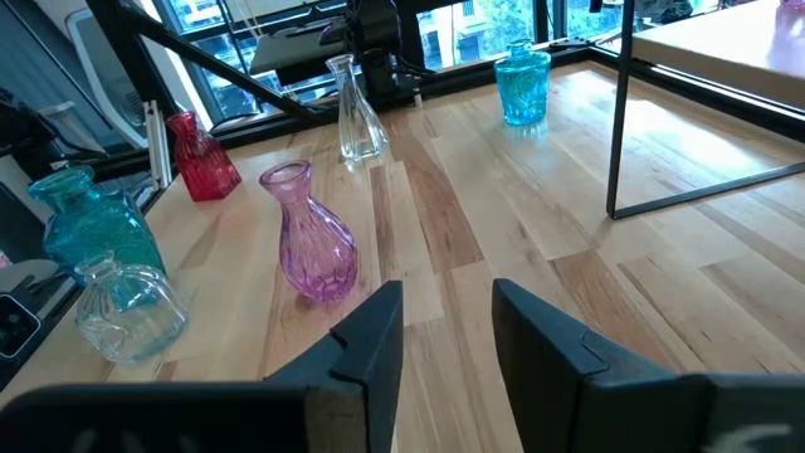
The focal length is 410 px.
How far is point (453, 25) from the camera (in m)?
3.060
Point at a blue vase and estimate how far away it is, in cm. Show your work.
Position in the image: (521, 69)
Edges: (522, 39), (522, 123)
Size in the image = 123 - 39 = 84 px
Real size: about 10.5 cm
Depth = focal length * real size / size in the image = 410 * 10.5 / 84 = 51.2 cm
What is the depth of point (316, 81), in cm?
104.5
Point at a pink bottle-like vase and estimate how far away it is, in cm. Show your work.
Position in the image: (317, 243)
Edges: (291, 161), (332, 301)
Size in the image = sqrt((332 - 291)^2 + (301 - 161)^2) = 146 px
Real size: about 11.2 cm
Depth = focal length * real size / size in the image = 410 * 11.2 / 146 = 31.5 cm
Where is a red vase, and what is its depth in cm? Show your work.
Position in the image: (205, 165)
Edges: (179, 113), (221, 198)
Size in the image = sqrt((221 - 179)^2 + (198 - 113)^2) = 95 px
Real size: about 11.7 cm
Depth = focal length * real size / size in the image = 410 * 11.7 / 95 = 50.5 cm
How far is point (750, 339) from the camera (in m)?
0.234
